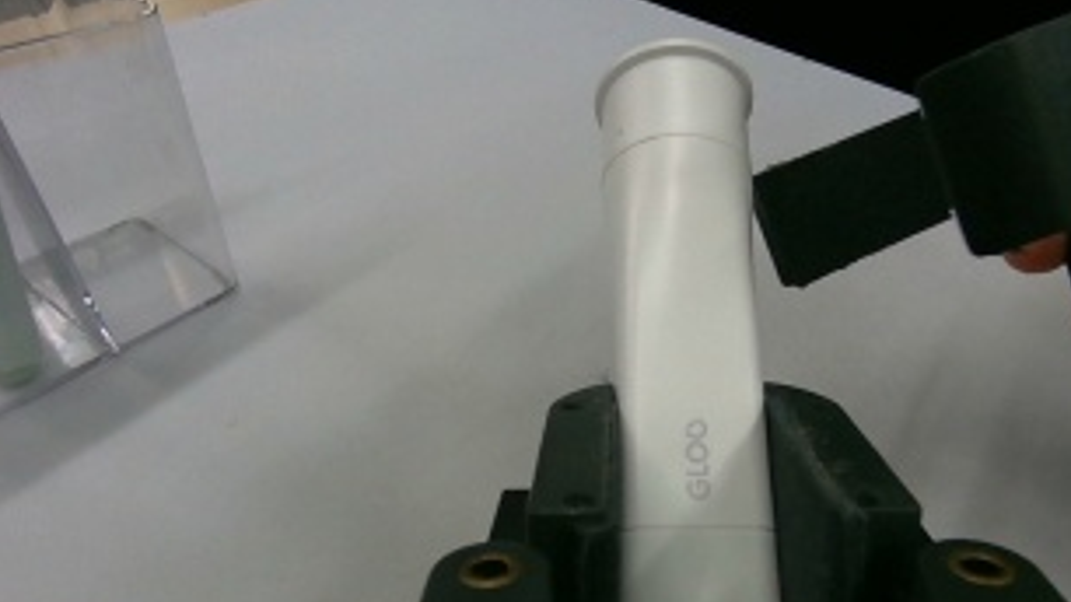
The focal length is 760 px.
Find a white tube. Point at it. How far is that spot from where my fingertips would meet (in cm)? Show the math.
Where the fingertips would meet: pixel (691, 446), depth ≈ 11.4 cm
White tube: pixel (673, 89), depth ≈ 9.9 cm
Ahead = object depth - fingertip depth = 9.9 - 11.4 = -1.5 cm
Right of the fingertips ≈ -0.3 cm
Down from the fingertips ≈ -4.7 cm
Straight-line distance = sqrt(ahead^2 + right^2 + down^2) = sqrt((-1.5)^2 + (-0.3)^2 + (-4.7)^2) = 4.9 cm
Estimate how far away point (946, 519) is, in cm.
21.2
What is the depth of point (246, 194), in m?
0.280
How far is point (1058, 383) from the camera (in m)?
0.257
